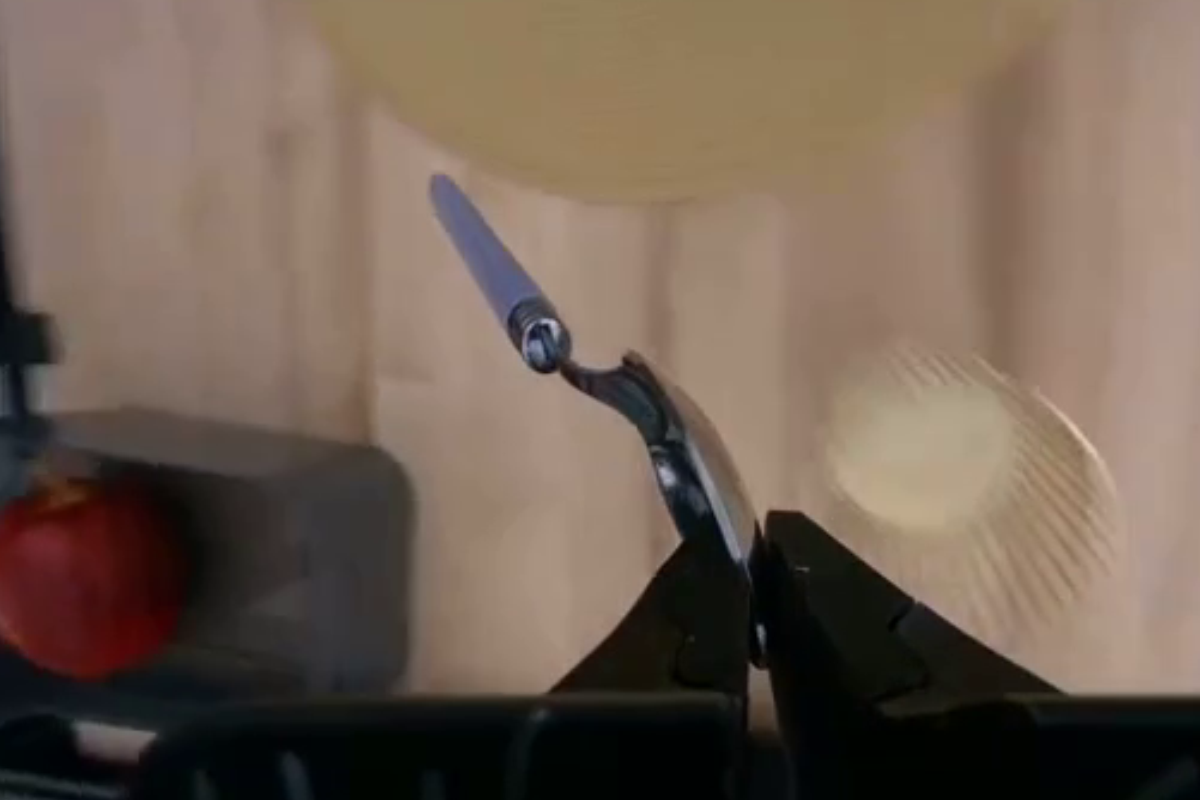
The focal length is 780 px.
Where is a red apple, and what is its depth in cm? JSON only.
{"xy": [80, 561], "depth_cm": 32.3}
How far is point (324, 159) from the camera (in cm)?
34.3
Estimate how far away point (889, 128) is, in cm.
29.5
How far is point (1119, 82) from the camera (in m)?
0.278
